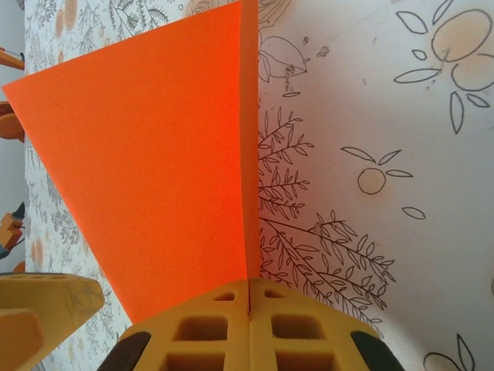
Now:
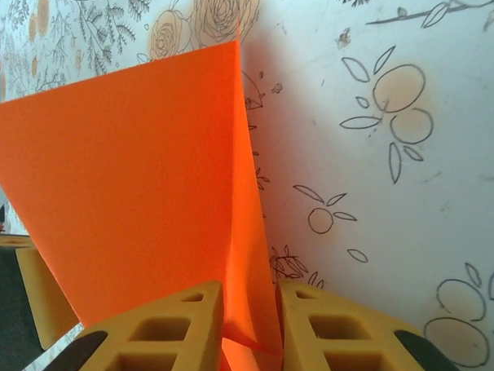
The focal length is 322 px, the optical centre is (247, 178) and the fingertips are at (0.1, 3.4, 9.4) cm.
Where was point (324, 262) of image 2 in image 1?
[376, 223]
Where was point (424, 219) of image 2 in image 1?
[491, 168]
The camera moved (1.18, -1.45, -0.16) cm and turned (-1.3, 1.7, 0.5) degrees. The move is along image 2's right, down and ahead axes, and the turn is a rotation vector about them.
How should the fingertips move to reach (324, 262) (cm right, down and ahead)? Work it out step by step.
Same point in image 1: (376, 223)
Lens distortion: small
Corrected for the turn = (376, 223) rotated by (1.3, -1.7, -0.5) degrees = (365, 214)
Shift in y = 214 - 262 = -48 px
Pixels from centre = 214 - 178 = 36 px
Depth = (focal length * move down - pixels from centre * move ahead) / shift = (322 * (-1.45) - 36 * (-0.16)) / (-48) = (-466.9 - (-5.76)) / (-48) = -461.14 / (-48) = 9.6 cm
Right of the camera = (x - centre x) * depth / focal length = (324 - 247) * 9.6 / 322 = 2.3 cm
Down from the camera = (y - centre y) * depth / focal length = (262 - 178) * 9.6 / 322 = 2.5 cm
From the fingertips = (right, down, depth) - fingertips = (2.3, 2.5, 9.6) - (0.1, 3.4, 9.4) = (2.2, -0.9, 0.2) cm
Would closing now pinch that exact spot? maybe
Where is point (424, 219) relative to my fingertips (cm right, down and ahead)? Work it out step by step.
Same point in image 1: (491, 168)
Lens distortion: small
Corrected for the turn = (491, 168) rotated by (1.3, -1.7, -0.5) degrees = (476, 159)
Shift in y = 159 - 219 = -60 px
Pixels from centre = 159 - 178 = -19 px
Depth = (focal length * move down - pixels from centre * move ahead) / shift = (322 * (-1.45) - (-19) * (-0.16)) / (-60) = (-466.9 - 3.04) / (-60) = -469.94 / (-60) = 7.8 cm
Right of the camera = (x - centre x) * depth / focal length = (424 - 247) * 7.8 / 322 = 4.3 cm
Down from the camera = (y - centre y) * depth / focal length = (219 - 178) * 7.8 / 322 = 1.0 cm
From the fingertips = (right, down, depth) - fingertips = (4.3, 1.0, 7.8) - (0.1, 3.4, 9.4) = (4.2, -2.4, -1.6) cm
Would closing now pinch that exact spot? no
